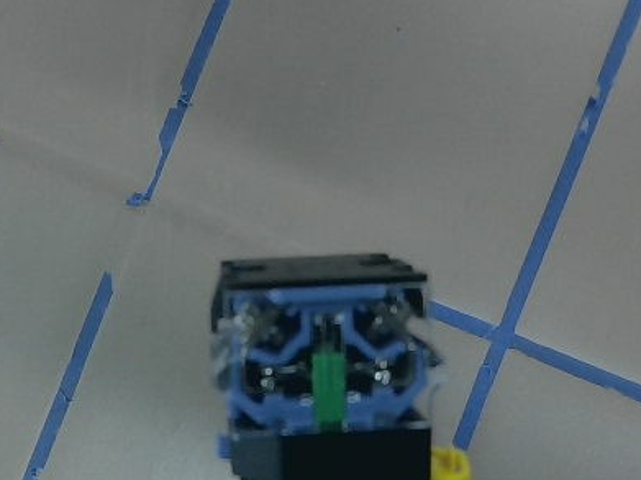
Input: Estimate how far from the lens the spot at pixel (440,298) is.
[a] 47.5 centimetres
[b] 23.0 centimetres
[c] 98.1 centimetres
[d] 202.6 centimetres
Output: a
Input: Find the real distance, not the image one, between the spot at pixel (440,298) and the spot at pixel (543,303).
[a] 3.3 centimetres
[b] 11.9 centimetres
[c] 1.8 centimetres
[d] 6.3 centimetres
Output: d
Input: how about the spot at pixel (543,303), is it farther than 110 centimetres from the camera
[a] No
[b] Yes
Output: a
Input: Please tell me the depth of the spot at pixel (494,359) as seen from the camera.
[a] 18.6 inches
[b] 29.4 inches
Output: a
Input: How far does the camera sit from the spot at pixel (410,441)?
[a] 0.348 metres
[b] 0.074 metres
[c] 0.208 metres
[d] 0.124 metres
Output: d
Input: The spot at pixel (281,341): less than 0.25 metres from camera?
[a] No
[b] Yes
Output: b
